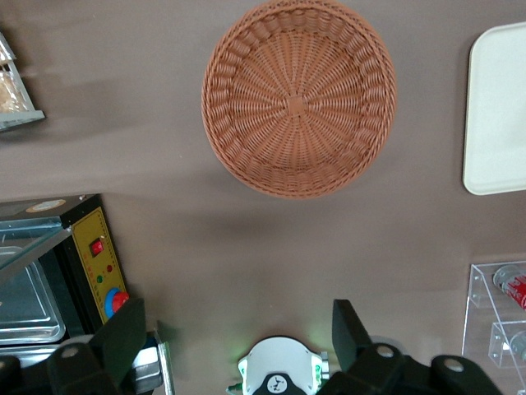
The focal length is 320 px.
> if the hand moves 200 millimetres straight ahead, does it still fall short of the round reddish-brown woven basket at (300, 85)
Yes.
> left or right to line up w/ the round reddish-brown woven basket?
right
